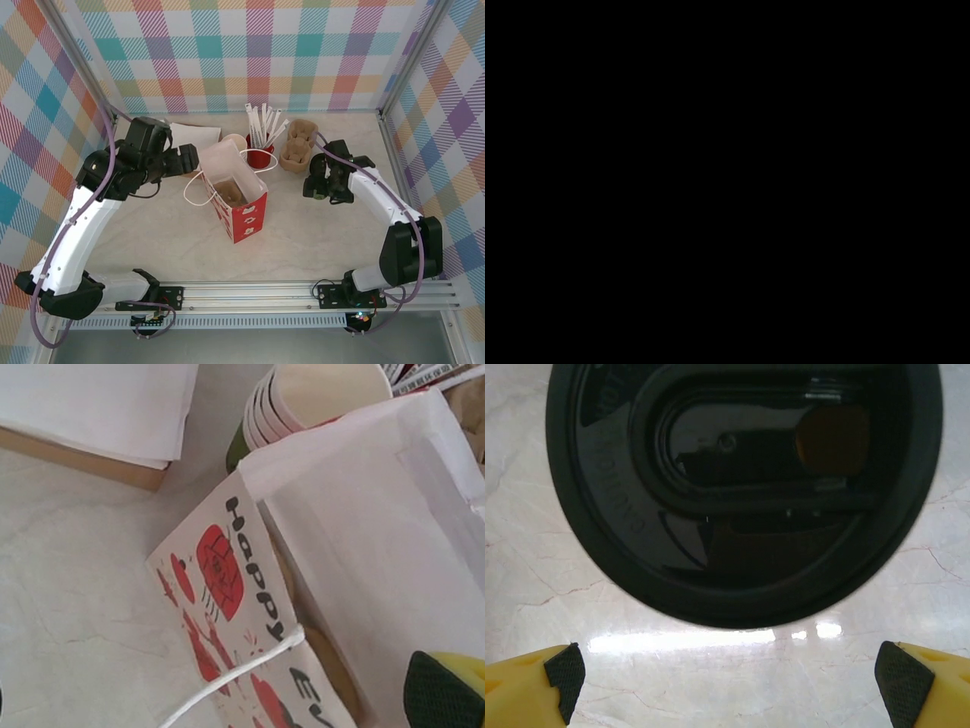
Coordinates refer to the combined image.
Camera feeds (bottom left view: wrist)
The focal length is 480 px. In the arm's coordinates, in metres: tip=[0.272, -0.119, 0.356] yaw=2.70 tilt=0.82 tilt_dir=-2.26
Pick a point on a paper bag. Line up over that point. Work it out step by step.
Paper bag: pixel (223, 581)
Going straight down, the gripper lands at: (98, 665)
Gap right in the picture ≈ 0.051 m
Gap up in the picture ≈ 0.042 m
Picture right, in the arm's axes = (cos(yaw), sin(yaw)) = (cos(2.70), sin(2.70)) = (-0.904, 0.427)
Picture up, in the arm's axes = (-sin(yaw), cos(yaw)) = (-0.427, -0.904)
Move = gap right × picture right + gap up × picture up = 0.051 × (-0.904, 0.427) + 0.042 × (-0.427, -0.904) = (-0.064, -0.016) m
Goal = tip + move = (0.272, -0.119) + (-0.064, -0.016) = (0.208, -0.135) m
Length of the move = √((-0.064)² + (-0.016)²) = 0.066 m
Already lined up (within 0.02 m)? 0.066 ≥ 0.02, so no
